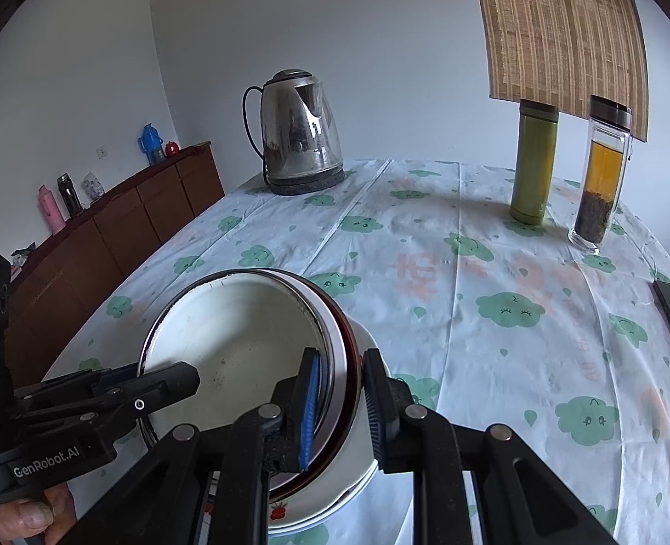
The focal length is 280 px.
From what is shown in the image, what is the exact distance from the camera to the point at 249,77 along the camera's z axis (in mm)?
1593

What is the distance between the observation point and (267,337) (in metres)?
0.159

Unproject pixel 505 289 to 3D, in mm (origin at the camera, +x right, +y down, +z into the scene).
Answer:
(174, 16, 250)

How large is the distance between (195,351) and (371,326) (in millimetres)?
149

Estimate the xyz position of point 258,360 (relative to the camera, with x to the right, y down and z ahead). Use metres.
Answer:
(-0.046, 0.053, 0.159)

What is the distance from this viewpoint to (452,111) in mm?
1324

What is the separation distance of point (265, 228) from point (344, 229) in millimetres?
129

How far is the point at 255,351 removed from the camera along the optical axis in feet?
0.530

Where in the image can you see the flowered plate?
[316, 514]

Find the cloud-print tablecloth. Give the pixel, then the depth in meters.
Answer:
(473, 289), 0.260 meters

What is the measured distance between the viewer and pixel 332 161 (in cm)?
52.4

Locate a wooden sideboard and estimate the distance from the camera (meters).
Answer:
(119, 224), 1.449 meters

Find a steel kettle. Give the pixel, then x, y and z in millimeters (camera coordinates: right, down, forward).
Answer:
(300, 133), at (-65, -261, 481)

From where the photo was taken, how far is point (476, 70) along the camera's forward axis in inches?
43.89

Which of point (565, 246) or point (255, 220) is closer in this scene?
point (565, 246)

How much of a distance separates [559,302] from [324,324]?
0.257 metres

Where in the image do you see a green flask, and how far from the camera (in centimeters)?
(535,164), 29.8 centimeters

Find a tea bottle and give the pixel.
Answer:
(601, 174)

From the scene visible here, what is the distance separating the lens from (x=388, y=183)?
0.508 metres

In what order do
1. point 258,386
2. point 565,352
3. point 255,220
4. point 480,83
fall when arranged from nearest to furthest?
1. point 258,386
2. point 565,352
3. point 255,220
4. point 480,83

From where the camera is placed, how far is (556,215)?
36.1 centimetres

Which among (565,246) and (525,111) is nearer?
(525,111)

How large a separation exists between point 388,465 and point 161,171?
2.224m
